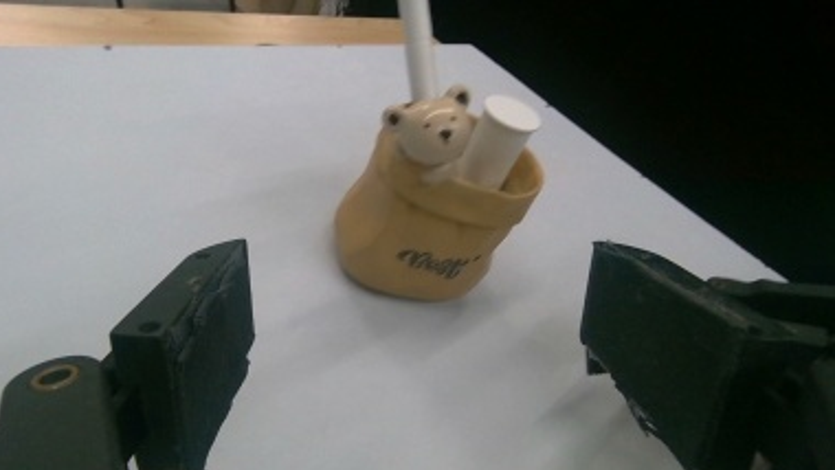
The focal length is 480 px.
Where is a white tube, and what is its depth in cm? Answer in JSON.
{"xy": [510, 121], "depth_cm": 20.5}
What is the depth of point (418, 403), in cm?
21.1
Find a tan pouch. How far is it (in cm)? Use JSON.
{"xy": [422, 231], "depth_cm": 21.3}
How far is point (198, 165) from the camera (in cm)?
27.0
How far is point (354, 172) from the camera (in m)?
0.32
